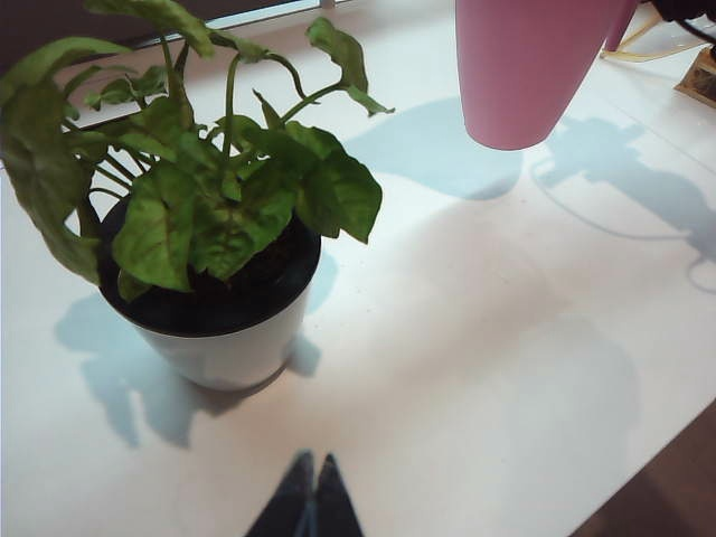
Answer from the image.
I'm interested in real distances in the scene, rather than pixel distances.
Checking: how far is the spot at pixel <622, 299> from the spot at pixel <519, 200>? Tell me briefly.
Just about 0.145 meters.
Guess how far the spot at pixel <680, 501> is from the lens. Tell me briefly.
0.369 meters or so.
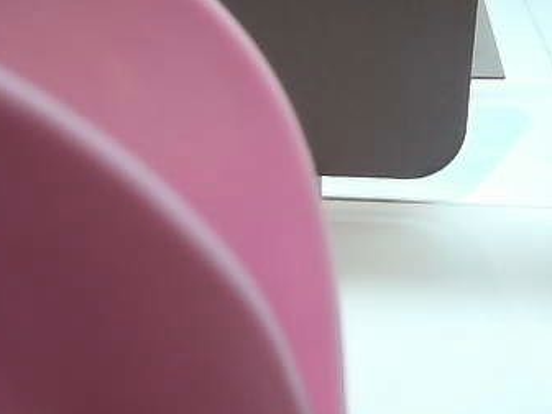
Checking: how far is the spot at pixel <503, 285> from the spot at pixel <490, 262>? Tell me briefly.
Just about 0.024 meters.
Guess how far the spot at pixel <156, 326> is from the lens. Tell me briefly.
0.068 meters or so.
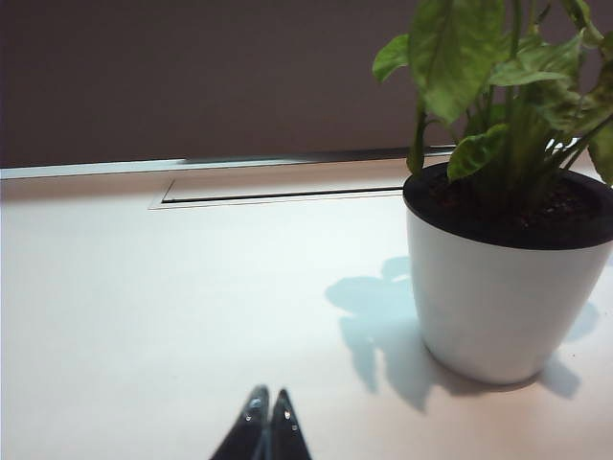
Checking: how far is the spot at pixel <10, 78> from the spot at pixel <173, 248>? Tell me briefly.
Just about 0.395 meters.
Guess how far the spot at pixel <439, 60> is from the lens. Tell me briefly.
0.200 meters or so.
